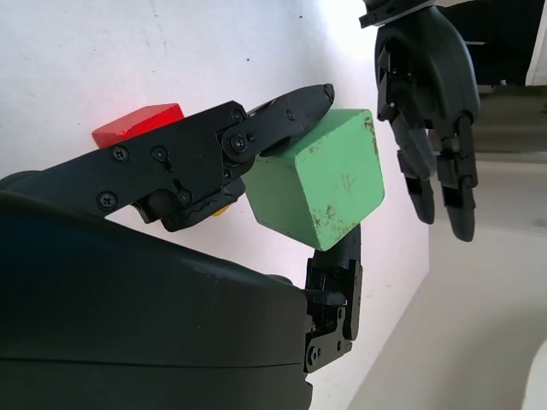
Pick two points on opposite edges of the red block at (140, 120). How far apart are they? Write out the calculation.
True size ≈ 6.3 cm
Opposite edges: (94, 139), (179, 106)
Size in pixels = √((179 - 94)² + (139 - 106)²) = 91 px
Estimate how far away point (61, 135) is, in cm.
21.7
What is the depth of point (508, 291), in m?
1.110
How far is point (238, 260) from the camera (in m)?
0.365
